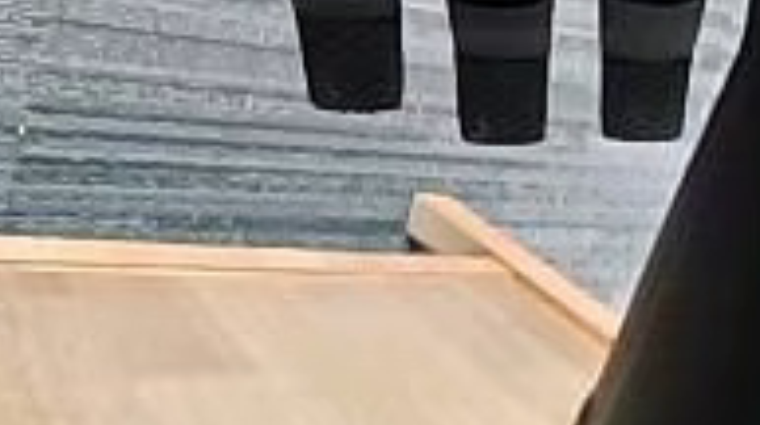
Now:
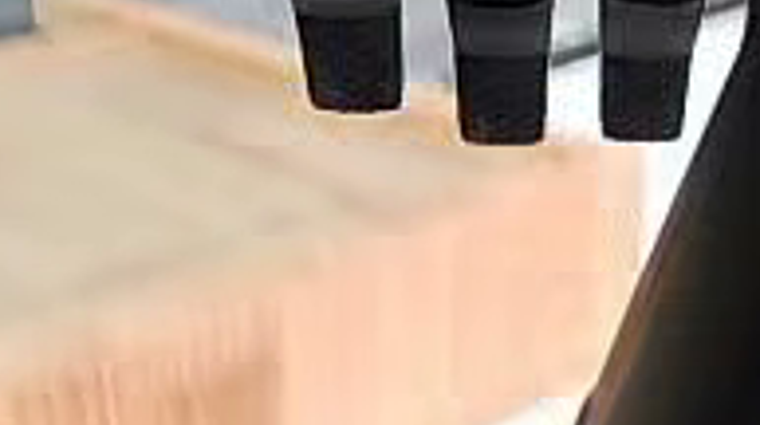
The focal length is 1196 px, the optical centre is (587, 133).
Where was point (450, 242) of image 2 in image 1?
out of view
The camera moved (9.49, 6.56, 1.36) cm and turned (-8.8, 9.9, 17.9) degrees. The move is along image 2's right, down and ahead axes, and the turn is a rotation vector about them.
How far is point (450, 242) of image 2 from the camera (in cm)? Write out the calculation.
In image 1: out of view, so can't triangulate
Depth ≈ 43.1 cm
